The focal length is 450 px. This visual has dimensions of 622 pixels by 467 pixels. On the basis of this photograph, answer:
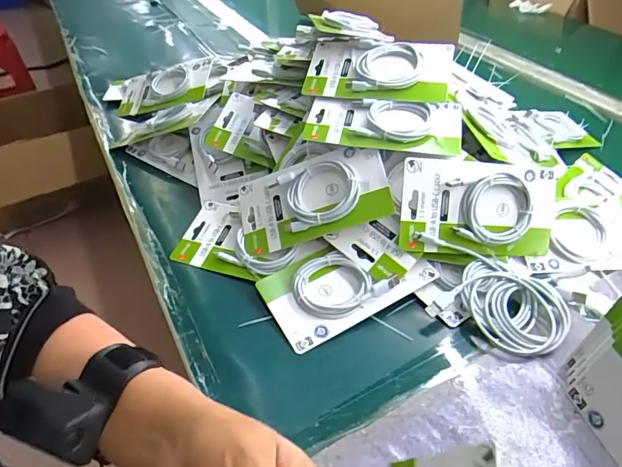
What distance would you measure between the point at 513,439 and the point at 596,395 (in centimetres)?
8.2

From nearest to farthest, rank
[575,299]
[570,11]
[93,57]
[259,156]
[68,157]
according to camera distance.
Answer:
[575,299] → [259,156] → [93,57] → [570,11] → [68,157]

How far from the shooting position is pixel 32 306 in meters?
0.329

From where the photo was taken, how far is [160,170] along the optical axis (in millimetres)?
686

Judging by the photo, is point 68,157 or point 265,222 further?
point 68,157

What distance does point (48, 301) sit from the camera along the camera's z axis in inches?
13.13

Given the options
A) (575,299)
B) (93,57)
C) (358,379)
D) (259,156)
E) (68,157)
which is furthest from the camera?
(68,157)

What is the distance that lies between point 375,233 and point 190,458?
0.316m

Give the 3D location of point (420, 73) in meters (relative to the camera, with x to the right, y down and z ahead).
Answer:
(0.132, -0.192, 0.540)

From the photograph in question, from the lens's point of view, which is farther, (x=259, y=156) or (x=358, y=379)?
(x=259, y=156)

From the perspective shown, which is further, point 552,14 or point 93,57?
point 552,14

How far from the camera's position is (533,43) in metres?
1.330

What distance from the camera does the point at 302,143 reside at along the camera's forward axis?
1.801ft

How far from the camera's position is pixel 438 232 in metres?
0.486

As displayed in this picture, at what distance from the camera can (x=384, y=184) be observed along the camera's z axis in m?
0.497

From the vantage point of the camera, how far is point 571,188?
60.3 centimetres

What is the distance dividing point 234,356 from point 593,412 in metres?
0.320

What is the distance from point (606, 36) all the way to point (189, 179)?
4.556 feet

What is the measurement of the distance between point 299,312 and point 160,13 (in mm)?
1181

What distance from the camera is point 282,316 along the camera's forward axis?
1.535 feet

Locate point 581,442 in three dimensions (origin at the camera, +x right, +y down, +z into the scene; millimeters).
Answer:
(225, 174, 374)

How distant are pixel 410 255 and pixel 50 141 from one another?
160.5 cm

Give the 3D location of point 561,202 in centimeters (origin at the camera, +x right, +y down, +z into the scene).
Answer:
(30.7, -3.8, 55.1)
